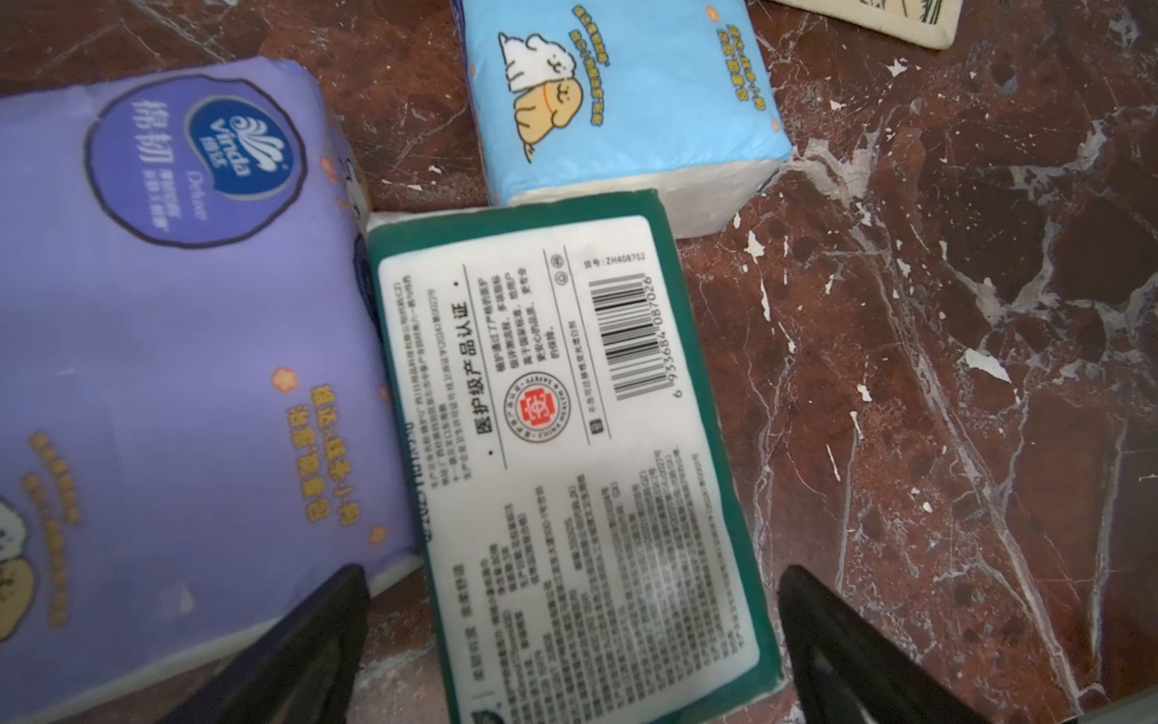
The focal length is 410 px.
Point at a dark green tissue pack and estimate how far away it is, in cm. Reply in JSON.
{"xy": [564, 439], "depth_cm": 10.5}
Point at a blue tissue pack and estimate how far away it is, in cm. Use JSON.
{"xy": [620, 100], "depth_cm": 12.2}
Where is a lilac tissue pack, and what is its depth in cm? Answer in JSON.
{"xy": [187, 350], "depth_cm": 9.3}
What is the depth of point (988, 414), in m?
0.199
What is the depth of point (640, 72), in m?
0.124
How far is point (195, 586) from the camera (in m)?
0.087
